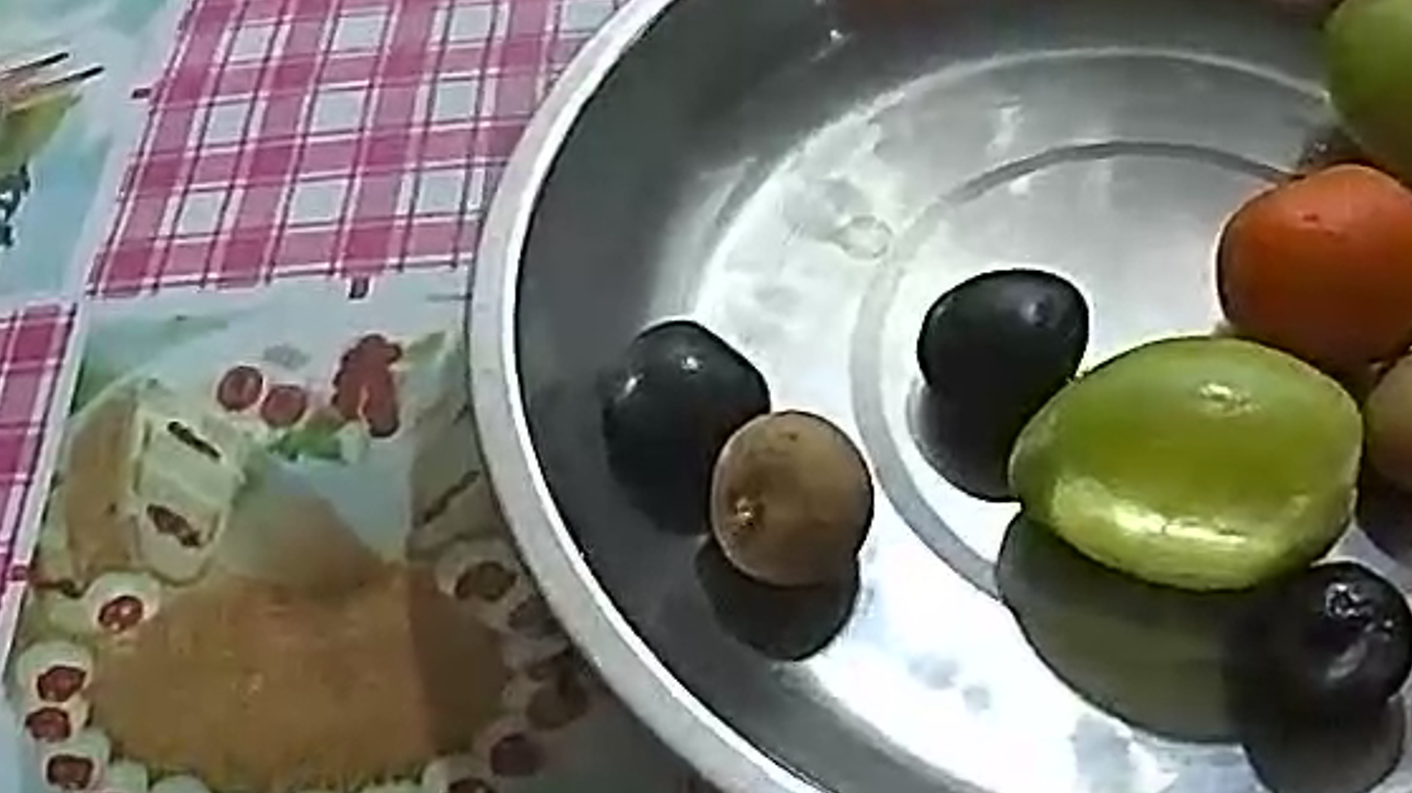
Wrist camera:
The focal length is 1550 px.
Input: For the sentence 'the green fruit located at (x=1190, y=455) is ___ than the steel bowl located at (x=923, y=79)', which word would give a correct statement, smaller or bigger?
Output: smaller
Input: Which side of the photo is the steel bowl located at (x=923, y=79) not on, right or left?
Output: left
